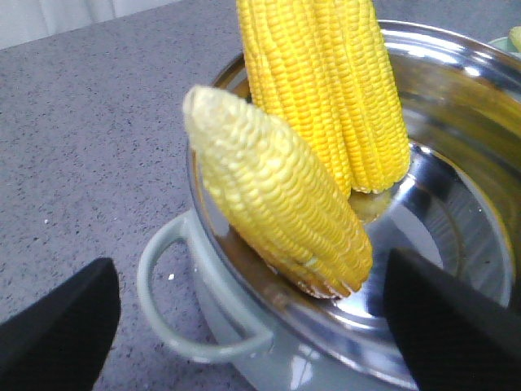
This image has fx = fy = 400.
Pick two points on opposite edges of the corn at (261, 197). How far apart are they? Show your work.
Actual span ≈ 4.2 cm
Edge pixels: (230, 221), (317, 157)
Span in the image = √((317 − 230)² + (221 − 157)²) = 108 px
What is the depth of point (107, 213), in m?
0.35
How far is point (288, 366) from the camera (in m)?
0.18
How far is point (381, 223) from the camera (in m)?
0.32
